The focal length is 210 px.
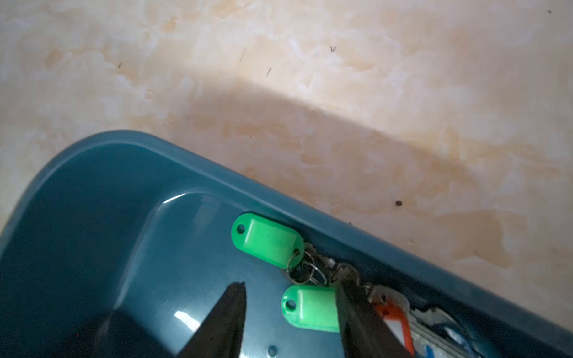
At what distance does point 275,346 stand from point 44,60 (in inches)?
11.74

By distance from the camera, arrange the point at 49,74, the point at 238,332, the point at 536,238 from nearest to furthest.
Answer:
the point at 238,332
the point at 536,238
the point at 49,74

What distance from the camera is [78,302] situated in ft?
0.399

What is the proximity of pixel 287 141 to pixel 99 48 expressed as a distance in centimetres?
19.0

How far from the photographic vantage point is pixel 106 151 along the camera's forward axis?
0.320ft

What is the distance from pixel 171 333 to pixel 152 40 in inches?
8.30

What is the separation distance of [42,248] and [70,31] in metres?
0.201

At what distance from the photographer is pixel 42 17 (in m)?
0.203

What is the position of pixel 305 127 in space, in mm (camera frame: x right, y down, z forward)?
(13, -33, 146)

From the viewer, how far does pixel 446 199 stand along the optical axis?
12.6 centimetres

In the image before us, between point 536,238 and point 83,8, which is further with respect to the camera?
point 83,8

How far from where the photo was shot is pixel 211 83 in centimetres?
16.4

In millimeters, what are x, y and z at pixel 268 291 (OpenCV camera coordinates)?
(-11, 66, 133)

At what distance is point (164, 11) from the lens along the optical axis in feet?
0.593

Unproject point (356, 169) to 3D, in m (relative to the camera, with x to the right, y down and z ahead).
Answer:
(0.046, -0.006, 0.137)

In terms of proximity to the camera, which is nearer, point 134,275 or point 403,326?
point 403,326

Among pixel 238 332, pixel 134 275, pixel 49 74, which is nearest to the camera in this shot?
pixel 238 332

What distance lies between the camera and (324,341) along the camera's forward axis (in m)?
0.124

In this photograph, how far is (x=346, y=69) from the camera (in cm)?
14.8

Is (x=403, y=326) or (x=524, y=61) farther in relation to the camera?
(x=524, y=61)

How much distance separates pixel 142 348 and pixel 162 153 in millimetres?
131

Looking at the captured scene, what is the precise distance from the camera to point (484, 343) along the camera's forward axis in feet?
0.343

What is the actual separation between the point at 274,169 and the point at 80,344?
0.497ft
